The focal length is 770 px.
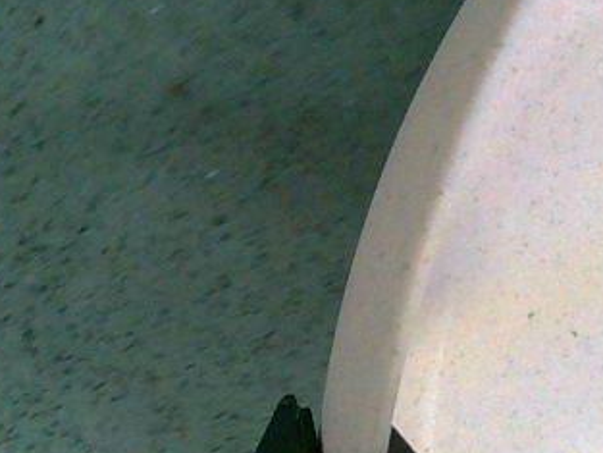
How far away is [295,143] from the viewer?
241 millimetres

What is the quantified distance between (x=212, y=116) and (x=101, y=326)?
70mm

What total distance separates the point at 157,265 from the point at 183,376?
3.3 cm

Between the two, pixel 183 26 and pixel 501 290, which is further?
pixel 183 26

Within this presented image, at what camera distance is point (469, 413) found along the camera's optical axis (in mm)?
121

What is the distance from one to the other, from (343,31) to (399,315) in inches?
7.47

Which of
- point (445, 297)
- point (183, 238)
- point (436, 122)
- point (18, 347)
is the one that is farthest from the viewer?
point (183, 238)

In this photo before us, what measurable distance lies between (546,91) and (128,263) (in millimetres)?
133

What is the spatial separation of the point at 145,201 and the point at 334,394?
147mm

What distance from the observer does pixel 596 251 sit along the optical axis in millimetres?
132

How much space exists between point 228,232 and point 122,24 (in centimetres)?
6.8

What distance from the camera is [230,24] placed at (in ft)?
0.781

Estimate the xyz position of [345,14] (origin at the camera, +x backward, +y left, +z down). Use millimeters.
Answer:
(-254, -14, -68)

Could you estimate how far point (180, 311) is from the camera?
0.220 m

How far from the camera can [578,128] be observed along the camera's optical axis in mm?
125

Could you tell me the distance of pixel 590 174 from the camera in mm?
128

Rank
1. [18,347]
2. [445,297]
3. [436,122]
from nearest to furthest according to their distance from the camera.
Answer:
[436,122] < [445,297] < [18,347]

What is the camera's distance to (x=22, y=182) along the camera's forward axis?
20.8 centimetres

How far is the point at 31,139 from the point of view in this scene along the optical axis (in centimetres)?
21.0

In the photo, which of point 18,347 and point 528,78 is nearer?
point 528,78

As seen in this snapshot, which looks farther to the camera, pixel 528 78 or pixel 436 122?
pixel 528 78

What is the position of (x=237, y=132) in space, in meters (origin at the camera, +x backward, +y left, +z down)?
(-0.234, 0.019, -0.028)

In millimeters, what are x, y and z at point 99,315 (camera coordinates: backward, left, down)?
(-212, 57, 25)
